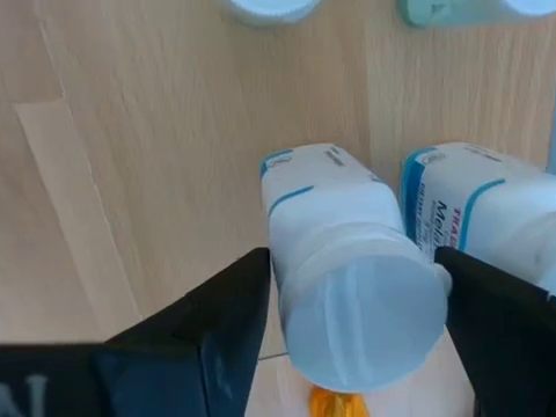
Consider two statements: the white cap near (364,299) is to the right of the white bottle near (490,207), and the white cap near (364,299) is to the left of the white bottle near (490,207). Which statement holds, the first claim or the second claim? the second claim
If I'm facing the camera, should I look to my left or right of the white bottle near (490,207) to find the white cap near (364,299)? right
